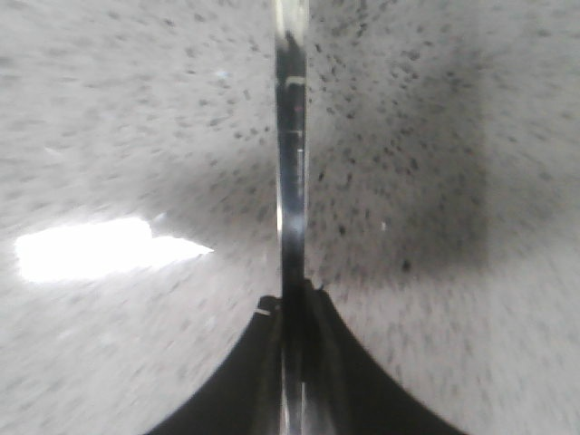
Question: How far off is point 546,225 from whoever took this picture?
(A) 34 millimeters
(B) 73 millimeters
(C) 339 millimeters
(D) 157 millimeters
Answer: (D) 157 millimeters

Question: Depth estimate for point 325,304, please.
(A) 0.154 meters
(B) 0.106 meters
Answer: (B) 0.106 meters

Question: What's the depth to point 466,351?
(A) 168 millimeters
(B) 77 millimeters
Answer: (A) 168 millimeters

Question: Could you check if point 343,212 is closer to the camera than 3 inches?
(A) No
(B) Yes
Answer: (A) No

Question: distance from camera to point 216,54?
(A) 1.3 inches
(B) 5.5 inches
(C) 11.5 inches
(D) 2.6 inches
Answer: (B) 5.5 inches

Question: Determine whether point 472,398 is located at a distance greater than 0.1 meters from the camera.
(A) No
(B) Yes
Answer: (B) Yes

